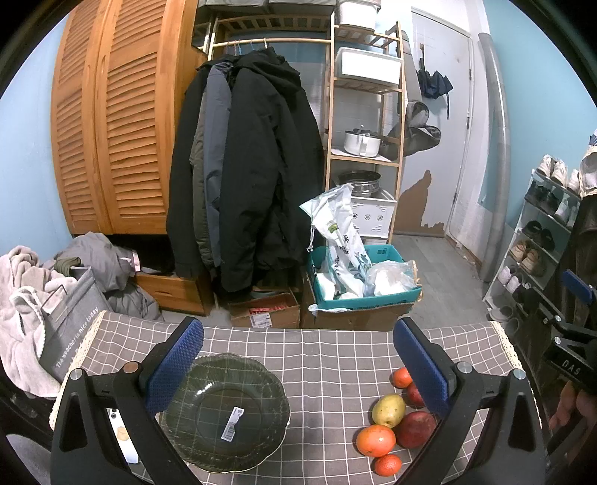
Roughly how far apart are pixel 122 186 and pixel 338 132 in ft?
3.180

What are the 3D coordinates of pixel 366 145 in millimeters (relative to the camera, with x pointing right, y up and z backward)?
(265, 404, -777)

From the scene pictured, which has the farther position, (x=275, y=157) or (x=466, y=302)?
(x=466, y=302)

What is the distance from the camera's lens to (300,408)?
339mm

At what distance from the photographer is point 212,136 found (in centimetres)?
54.0

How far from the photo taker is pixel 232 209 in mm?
582

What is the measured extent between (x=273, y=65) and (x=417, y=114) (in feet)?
2.039

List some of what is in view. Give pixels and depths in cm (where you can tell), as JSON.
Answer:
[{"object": "dark green glass plate", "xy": [224, 410]}, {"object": "shoe rack", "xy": [541, 231]}, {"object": "small tangerine", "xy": [388, 465]}, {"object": "yellow-green pear", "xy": [388, 409], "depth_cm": 29.9}, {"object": "grey checked tablecloth", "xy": [328, 358], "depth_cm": 44.0}, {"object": "red apple", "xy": [415, 429], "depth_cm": 25.7}]

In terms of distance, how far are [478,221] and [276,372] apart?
189.1cm

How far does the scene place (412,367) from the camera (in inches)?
3.16

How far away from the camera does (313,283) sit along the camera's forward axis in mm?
728

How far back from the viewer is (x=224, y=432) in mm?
303

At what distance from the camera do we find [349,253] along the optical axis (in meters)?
0.673

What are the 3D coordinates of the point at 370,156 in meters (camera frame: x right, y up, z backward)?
(0.293, 0.378, -0.823)

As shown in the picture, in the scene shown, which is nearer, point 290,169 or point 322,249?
point 290,169

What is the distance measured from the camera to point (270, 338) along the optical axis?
1.573 feet

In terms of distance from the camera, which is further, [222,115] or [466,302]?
[466,302]

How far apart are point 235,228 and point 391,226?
2.057ft
